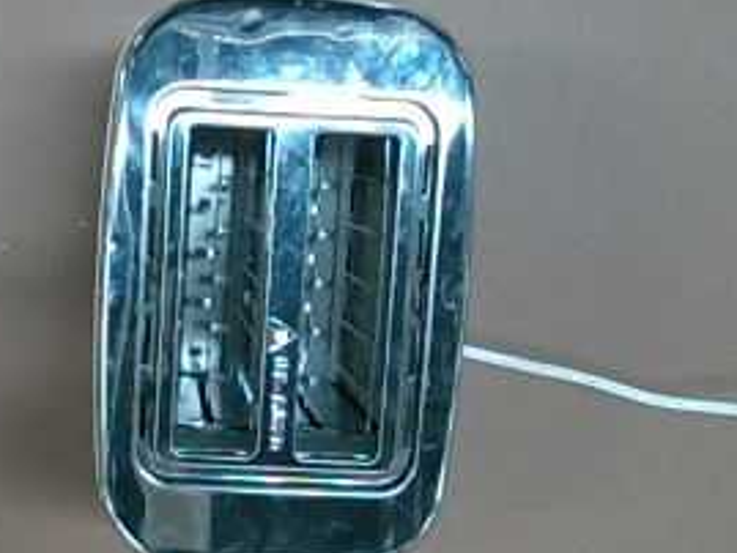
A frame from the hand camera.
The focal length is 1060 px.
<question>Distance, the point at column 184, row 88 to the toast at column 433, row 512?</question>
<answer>Toast not found</answer>
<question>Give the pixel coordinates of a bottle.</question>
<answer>Not in this picture</answer>
<question>Which of the point at column 97, row 390 and the point at column 69, row 305 is at the front, depth-wise?</question>
<answer>The point at column 97, row 390</answer>
